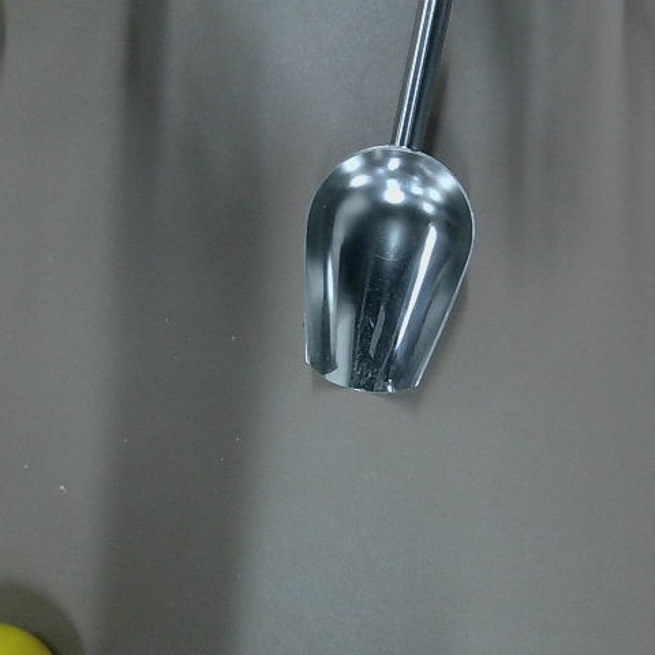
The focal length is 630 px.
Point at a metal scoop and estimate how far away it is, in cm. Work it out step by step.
Position in the image: (385, 279)
Edges: (317, 192), (467, 198)
Size in the image = sqrt((467 - 317)^2 + (198 - 192)^2) = 150 px
True size ≈ 8.6 cm
Distance from the camera = focal length * true size / size in the image = 630 * 8.6 / 150 = 36.1 cm
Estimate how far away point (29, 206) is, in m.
0.400
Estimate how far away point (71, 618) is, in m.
0.399
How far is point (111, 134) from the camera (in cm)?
40.0
